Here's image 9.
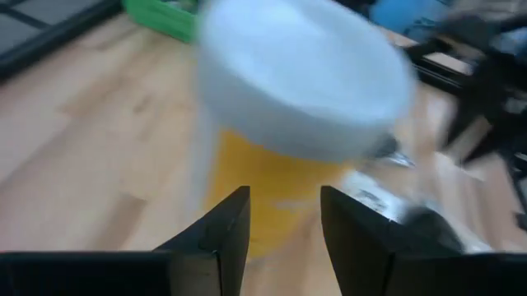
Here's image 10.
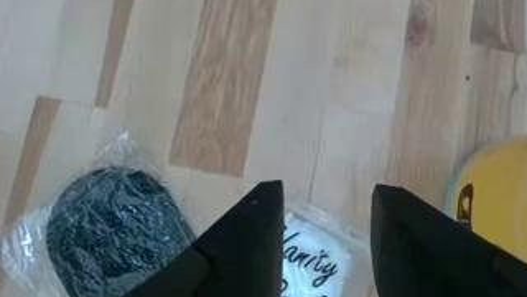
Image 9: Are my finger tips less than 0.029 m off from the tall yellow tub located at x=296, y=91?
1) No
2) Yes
1
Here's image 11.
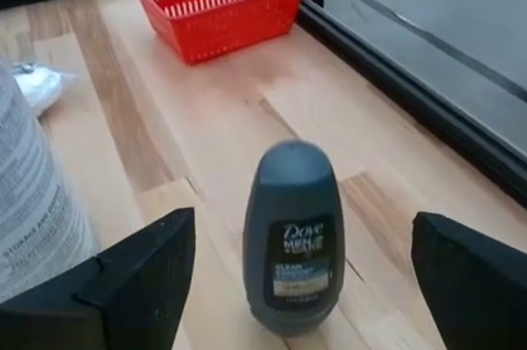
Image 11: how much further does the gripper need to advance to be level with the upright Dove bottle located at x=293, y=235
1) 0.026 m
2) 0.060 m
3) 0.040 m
3
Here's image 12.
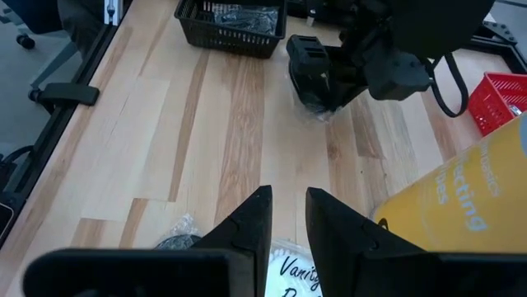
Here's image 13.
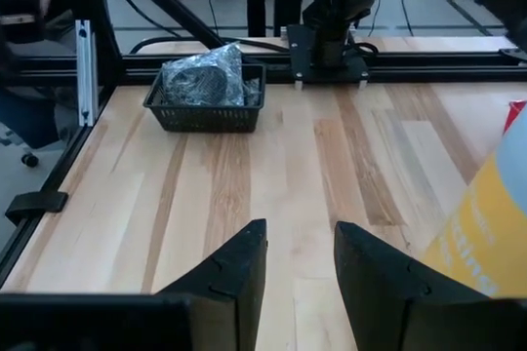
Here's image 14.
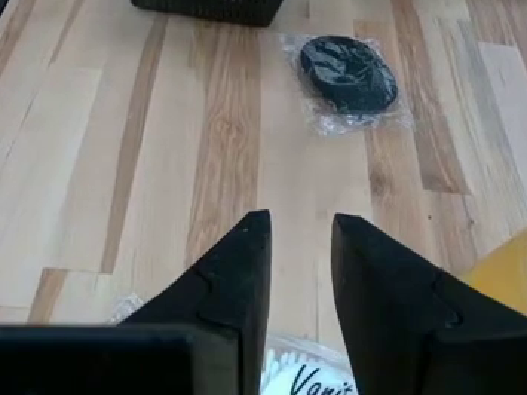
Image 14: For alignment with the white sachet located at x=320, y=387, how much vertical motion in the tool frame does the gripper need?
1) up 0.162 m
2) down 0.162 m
2
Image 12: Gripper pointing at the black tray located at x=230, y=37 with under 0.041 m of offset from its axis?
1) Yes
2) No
2
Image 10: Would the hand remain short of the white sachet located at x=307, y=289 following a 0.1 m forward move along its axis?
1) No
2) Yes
2
